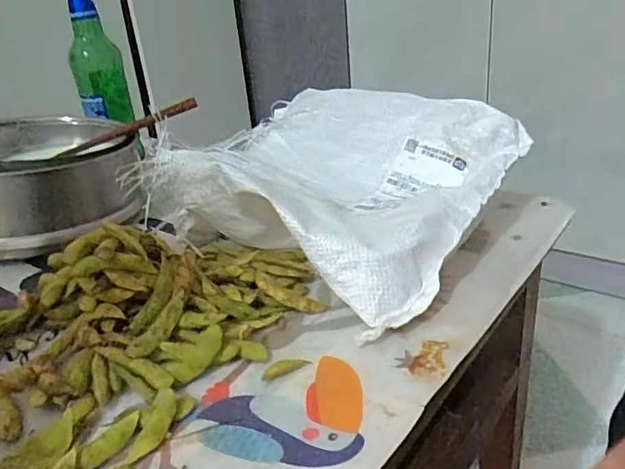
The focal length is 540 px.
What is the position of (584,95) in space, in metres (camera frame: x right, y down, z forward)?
(0.465, -0.238, 0.931)

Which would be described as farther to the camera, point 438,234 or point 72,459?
point 438,234

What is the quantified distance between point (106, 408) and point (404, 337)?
0.642ft

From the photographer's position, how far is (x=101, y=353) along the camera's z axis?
0.351 meters

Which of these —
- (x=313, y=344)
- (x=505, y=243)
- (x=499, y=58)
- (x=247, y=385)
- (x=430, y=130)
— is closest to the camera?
(x=247, y=385)

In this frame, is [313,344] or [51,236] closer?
[313,344]

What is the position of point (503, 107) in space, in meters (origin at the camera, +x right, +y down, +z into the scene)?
(0.343, -0.227, 0.975)

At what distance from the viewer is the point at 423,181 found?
21.22 inches

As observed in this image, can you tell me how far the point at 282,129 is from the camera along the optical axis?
2.070 feet

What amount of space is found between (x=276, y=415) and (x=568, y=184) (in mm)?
995

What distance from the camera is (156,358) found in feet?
1.177

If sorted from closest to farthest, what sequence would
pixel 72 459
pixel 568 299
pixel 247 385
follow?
pixel 72 459 < pixel 247 385 < pixel 568 299

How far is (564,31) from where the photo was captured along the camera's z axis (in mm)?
757

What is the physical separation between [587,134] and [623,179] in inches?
6.17

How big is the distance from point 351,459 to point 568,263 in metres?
1.203

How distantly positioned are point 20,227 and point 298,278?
29.0cm

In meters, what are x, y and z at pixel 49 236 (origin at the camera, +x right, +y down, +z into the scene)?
(-0.256, 0.002, 0.529)

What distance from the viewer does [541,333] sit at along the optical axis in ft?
3.810

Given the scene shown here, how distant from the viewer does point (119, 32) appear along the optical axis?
4.706 ft

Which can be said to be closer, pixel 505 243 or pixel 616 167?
pixel 505 243

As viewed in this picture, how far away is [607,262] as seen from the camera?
4.119 feet

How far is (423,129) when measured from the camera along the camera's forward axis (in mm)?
553

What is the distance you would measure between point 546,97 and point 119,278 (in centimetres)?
81.8
